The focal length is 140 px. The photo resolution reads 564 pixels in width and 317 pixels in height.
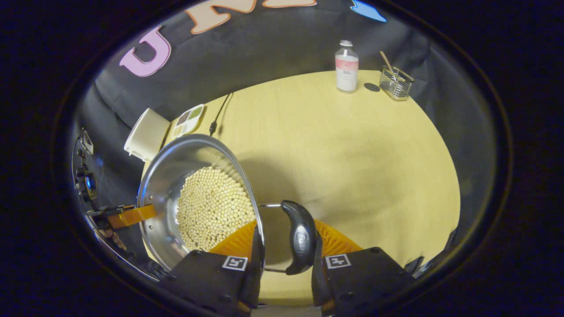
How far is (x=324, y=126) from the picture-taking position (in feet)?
1.030

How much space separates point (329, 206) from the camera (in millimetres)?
235

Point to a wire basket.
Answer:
(397, 83)

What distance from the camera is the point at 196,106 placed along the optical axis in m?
0.470

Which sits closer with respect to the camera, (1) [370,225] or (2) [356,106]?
(1) [370,225]

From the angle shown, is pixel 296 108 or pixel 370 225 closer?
pixel 370 225

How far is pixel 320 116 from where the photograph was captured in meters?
0.331

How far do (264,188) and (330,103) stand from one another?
0.303 m

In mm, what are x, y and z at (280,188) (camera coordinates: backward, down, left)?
(-272, 58, 4)

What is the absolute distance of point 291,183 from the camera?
27.2 centimetres

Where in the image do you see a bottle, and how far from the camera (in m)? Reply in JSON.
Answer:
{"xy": [346, 67], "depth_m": 0.255}

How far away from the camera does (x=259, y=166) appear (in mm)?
305

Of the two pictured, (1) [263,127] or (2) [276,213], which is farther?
(1) [263,127]

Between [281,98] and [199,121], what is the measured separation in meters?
0.312

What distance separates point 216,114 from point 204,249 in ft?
1.502

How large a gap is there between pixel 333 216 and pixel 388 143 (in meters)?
0.224

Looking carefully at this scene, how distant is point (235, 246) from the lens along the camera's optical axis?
8.4 centimetres

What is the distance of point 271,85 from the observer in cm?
44.3

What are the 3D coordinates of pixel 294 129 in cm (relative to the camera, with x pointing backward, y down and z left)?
(-32.9, -9.0, -2.8)
